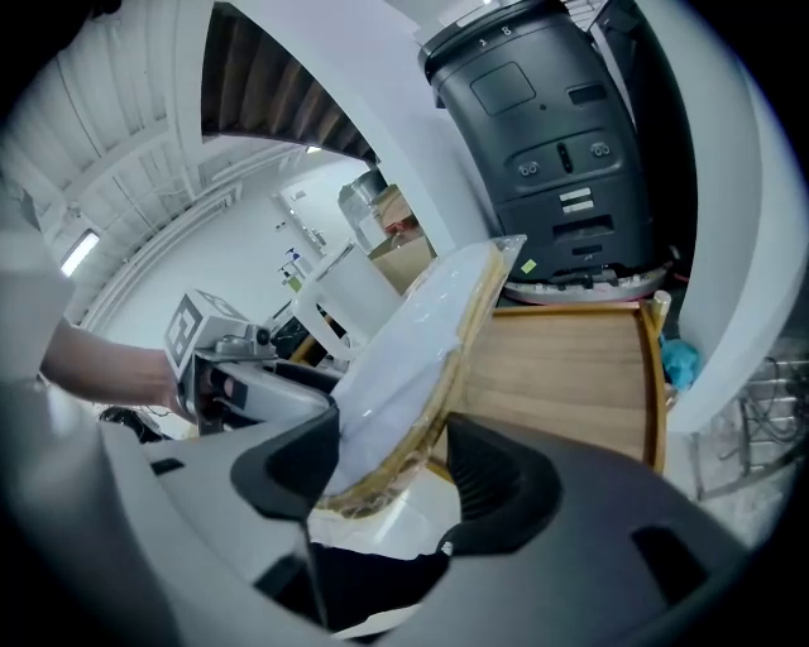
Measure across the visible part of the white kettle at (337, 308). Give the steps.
True size ~ 16.5 cm
Edges: (312, 334), (378, 269)
Size in the image = sqrt((378 - 312)**2 + (334 - 269)**2) = 93 px
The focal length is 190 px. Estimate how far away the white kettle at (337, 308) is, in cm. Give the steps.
Distance from the camera = focal length * true size / size in the image = 190 * 16.5 / 93 = 33.7 cm
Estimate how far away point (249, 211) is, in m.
2.260
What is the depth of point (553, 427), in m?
0.167
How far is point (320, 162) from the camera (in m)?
2.771
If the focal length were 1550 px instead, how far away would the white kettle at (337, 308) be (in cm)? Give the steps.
Distance from the camera = focal length * true size / size in the image = 1550 * 16.5 / 93 = 275.0 cm
